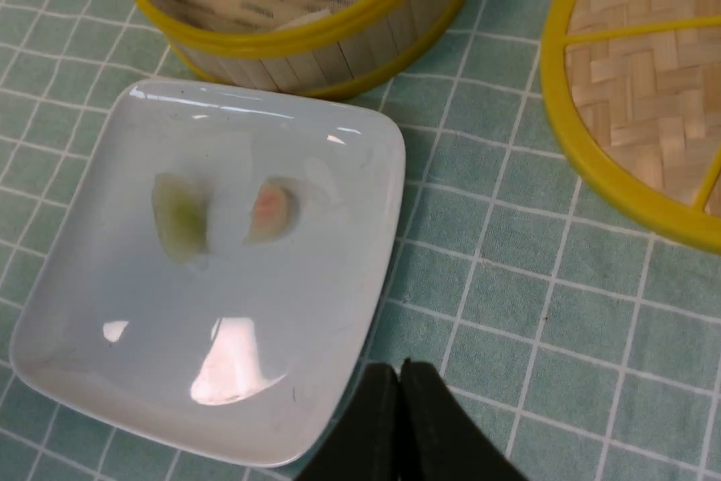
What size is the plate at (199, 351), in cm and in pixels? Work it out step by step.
True size ≈ 23.9 cm
Edges: (148, 438), (286, 96)
Size in pixels = √((286 - 148)² + (438 - 96)²) = 369 px
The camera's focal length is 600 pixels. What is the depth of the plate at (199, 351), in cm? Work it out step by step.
Distance = focal length · true size / size in pixels = 600 · 23.9 / 369 = 38.9 cm
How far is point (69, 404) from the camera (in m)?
0.383
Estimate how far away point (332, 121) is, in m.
0.409
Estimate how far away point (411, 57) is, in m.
0.421
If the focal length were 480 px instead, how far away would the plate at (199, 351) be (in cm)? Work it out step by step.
Distance = focal length · true size / size in pixels = 480 · 23.9 / 369 = 31.1 cm
